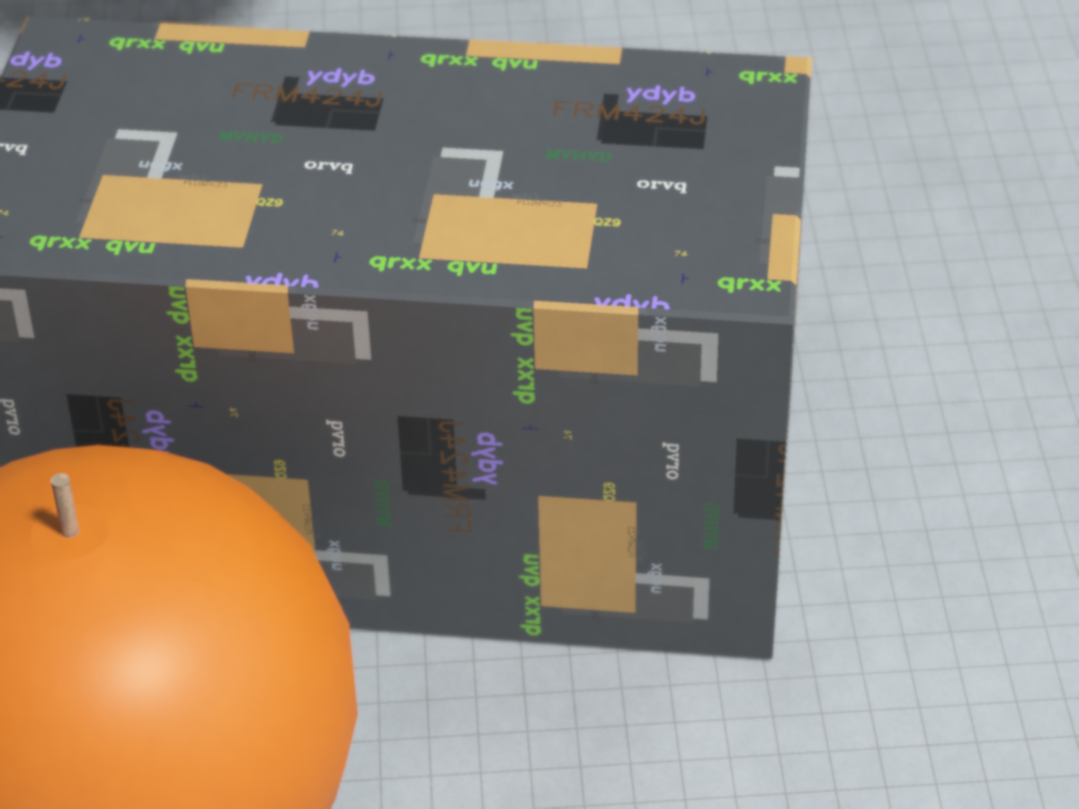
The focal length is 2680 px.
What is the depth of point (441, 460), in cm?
42.4
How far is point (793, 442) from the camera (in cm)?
48.6
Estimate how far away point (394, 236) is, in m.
0.412
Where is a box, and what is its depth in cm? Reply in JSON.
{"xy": [426, 308], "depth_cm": 40.2}
